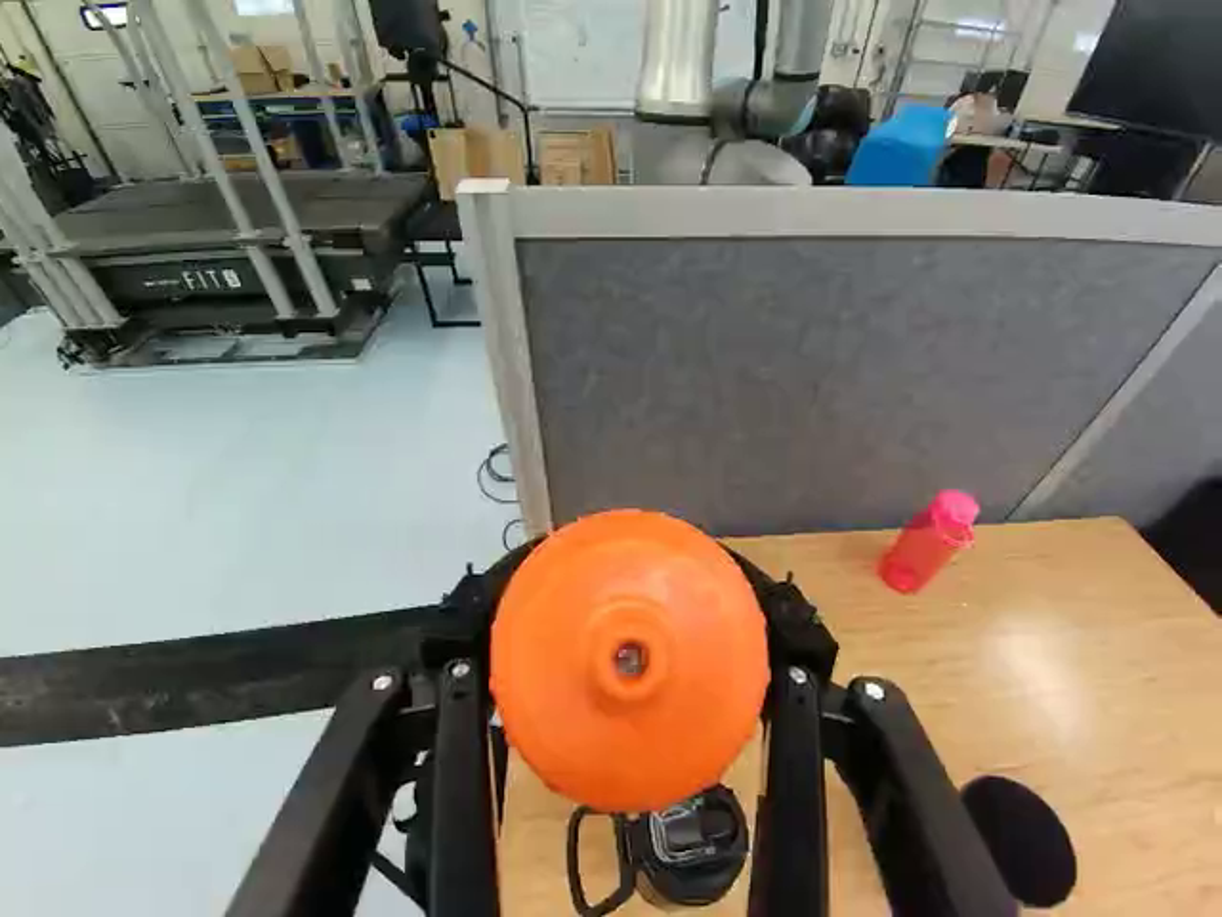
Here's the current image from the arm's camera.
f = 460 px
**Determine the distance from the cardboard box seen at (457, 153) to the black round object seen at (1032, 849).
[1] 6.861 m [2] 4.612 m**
[2]

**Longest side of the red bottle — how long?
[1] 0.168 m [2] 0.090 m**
[1]

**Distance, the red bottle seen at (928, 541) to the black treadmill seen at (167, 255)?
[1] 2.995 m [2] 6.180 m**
[1]

